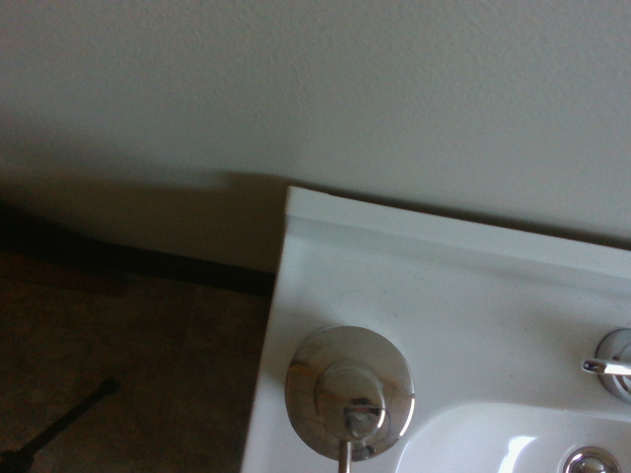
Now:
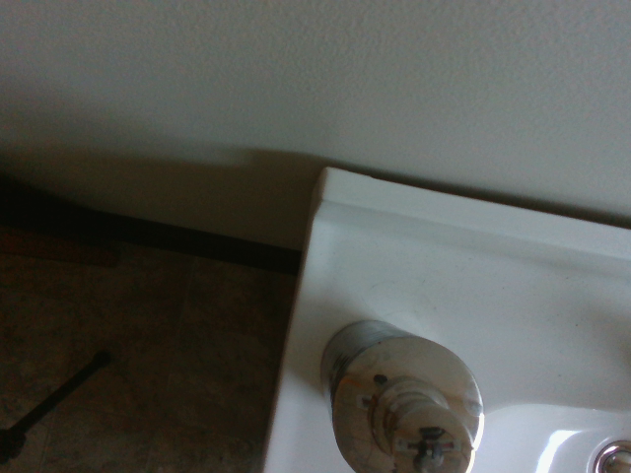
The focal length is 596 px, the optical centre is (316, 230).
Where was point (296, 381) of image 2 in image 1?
[272, 383]
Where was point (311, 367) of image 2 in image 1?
[284, 369]
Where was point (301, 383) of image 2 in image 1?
[276, 385]
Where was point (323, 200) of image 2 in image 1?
[289, 216]
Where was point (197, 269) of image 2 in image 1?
[201, 297]
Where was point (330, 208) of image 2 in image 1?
[299, 224]
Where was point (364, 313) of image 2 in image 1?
[332, 320]
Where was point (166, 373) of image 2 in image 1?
[170, 400]
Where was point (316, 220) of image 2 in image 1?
[288, 236]
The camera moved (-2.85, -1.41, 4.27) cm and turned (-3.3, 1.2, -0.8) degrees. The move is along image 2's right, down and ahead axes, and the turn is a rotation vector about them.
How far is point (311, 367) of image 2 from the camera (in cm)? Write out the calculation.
Same point in image 1: (284, 369)
Lens distortion: small
Corrected for the turn = (284, 369) rotated by (3.3, -1.2, 0.8) degrees = (270, 333)
Shift in x = 270 - 311 = -41 px
Pixels from centre = 270 - 316 = -46 px
Depth = (focal length * move right - pixels from centre * move ahead) / shift = (596 * (-2.85) - (-46) * 4.27) / (-41) = (-1698.6 - (-196.42)) / (-41) = -1502.18 / (-41) = 36.6 cm
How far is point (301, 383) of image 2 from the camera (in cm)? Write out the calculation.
Same point in image 1: (276, 385)
Lens distortion: small
Corrected for the turn = (276, 385) rotated by (3.3, -1.2, 0.8) degrees = (262, 348)
Shift in x = 262 - 301 = -39 px
Pixels from centre = 262 - 316 = -54 px
Depth = (focal length * move right - pixels from centre * move ahead) / shift = (596 * (-2.85) - (-54) * 4.27) / (-39) = (-1698.6 - (-230.58)) / (-39) = -1468.02 / (-39) = 37.6 cm
